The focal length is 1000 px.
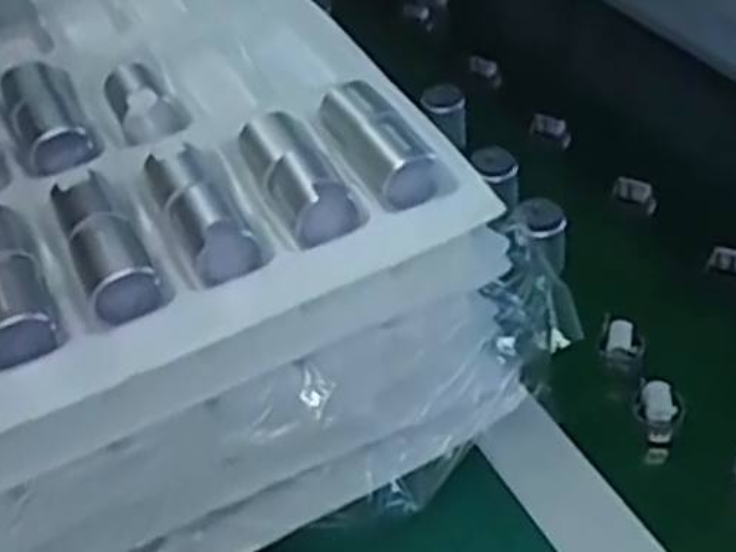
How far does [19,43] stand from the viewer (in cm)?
56.4

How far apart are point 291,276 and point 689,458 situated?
236mm

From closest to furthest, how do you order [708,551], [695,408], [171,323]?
1. [171,323]
2. [708,551]
3. [695,408]

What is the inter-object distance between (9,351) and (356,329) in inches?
5.44

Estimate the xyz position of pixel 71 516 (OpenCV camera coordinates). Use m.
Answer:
(-0.119, 0.096, 0.406)

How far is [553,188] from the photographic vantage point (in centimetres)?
64.6

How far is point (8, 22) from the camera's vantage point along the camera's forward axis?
1.893ft

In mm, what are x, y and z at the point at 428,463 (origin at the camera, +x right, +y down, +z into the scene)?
(28, 88, 470)

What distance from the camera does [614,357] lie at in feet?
1.748

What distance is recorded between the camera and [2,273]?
0.402 metres

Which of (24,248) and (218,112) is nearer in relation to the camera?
(24,248)

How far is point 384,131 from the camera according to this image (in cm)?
45.0

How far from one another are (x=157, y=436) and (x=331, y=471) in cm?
8.6

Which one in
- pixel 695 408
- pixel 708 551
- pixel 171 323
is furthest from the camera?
pixel 695 408

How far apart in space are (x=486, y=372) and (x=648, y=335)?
0.133 metres

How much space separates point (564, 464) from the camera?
0.487m

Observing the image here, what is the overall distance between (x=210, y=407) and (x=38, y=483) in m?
0.072

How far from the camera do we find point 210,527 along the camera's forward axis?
1.462 ft

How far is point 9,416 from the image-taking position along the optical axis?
379 mm

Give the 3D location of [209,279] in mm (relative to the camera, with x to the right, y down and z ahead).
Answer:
(-64, 1, 409)

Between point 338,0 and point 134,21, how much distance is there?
0.938ft

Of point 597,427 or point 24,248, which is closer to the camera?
point 24,248

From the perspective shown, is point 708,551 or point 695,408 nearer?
point 708,551
